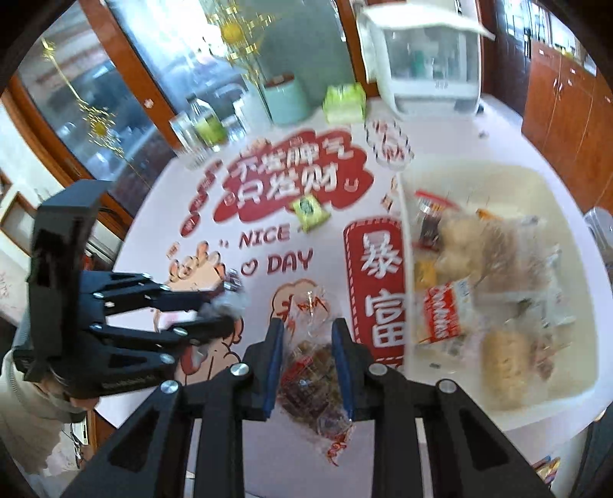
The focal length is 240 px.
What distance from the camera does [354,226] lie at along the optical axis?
34.3cm

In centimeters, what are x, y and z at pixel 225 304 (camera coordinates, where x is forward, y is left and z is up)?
(16.4, 6.0, -3.0)

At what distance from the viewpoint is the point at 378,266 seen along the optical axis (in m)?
0.30

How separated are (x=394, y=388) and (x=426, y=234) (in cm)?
25.4

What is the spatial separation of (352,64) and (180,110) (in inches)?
22.66

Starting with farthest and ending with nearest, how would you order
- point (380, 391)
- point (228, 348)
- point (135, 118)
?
1. point (135, 118)
2. point (228, 348)
3. point (380, 391)

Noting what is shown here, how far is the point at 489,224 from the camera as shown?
219 mm

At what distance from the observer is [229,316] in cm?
16.6

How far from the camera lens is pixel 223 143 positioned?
628 millimetres

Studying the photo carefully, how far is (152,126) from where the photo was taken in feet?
4.54

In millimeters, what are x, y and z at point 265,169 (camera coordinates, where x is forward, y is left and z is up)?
(484, 93, 208)

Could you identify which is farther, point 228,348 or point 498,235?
point 228,348

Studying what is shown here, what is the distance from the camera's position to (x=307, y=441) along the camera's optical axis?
0.704ft

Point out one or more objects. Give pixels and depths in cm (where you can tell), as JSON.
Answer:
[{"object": "tablecloth", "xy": [326, 245], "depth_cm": 34.1}, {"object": "clear snack bag", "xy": [312, 380]}, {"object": "white bin", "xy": [574, 398]}]

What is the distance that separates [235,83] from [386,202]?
0.60 metres

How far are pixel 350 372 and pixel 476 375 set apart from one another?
22.6 cm

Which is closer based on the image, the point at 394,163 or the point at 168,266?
the point at 394,163

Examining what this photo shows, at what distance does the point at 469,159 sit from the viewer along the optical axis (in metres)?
0.24
